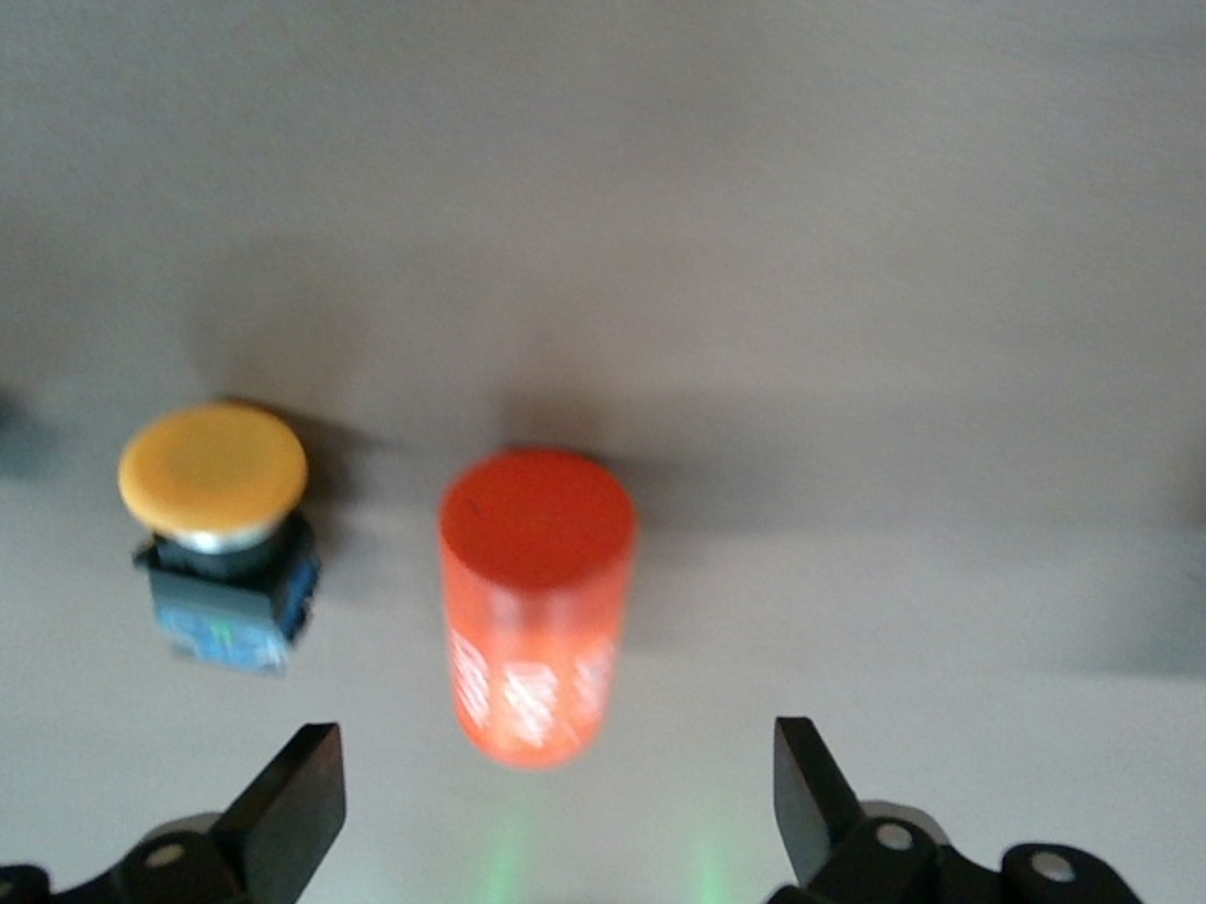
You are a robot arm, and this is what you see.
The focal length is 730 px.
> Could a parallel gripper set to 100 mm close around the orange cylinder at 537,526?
yes
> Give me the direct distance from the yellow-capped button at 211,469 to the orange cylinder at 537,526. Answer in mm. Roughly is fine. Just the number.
77
